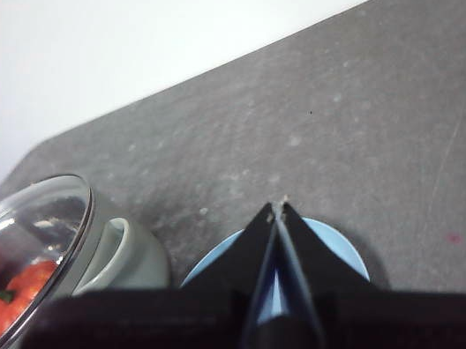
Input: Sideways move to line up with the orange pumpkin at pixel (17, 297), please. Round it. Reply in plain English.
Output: I need to move sideways to line up with the orange pumpkin at pixel (17, 297), and the move is 0.24 meters left.
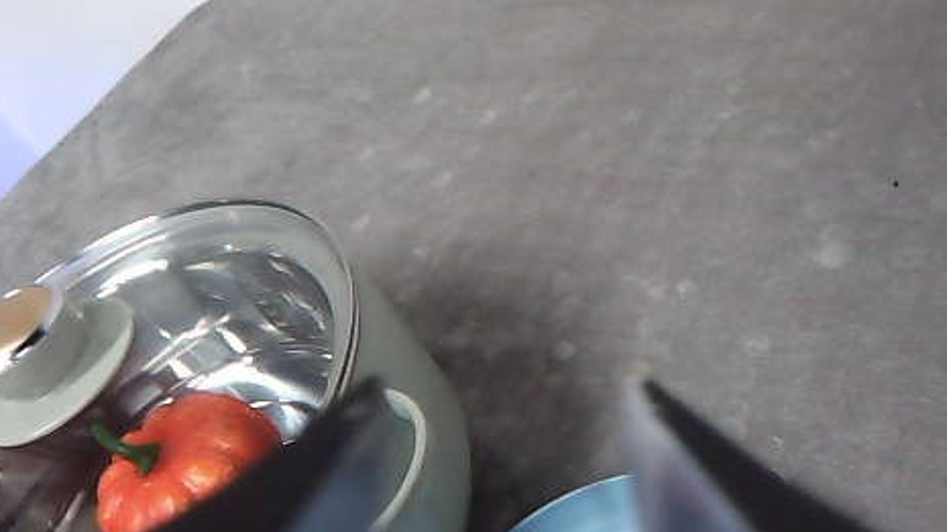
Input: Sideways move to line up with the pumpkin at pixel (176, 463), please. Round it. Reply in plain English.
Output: I need to move sideways to line up with the pumpkin at pixel (176, 463), and the move is 0.14 meters left.
